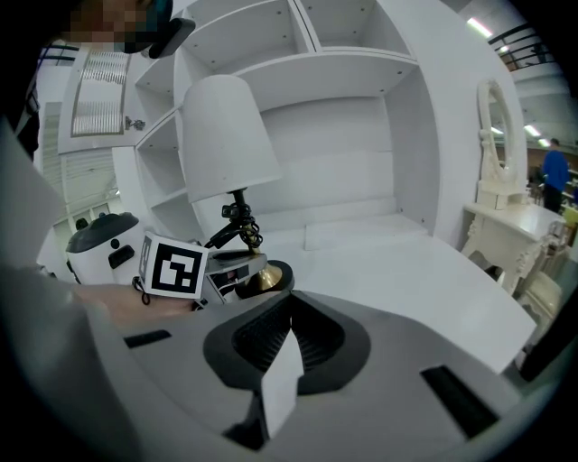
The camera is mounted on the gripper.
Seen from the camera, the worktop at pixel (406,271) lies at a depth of 23.6 cm.
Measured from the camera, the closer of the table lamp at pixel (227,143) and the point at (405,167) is the table lamp at pixel (227,143).
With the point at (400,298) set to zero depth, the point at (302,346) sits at -10.6 cm.
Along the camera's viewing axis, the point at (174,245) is 11.2 cm out.
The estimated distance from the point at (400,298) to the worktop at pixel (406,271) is 7.9 cm.
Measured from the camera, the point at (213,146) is 14.3 cm away.
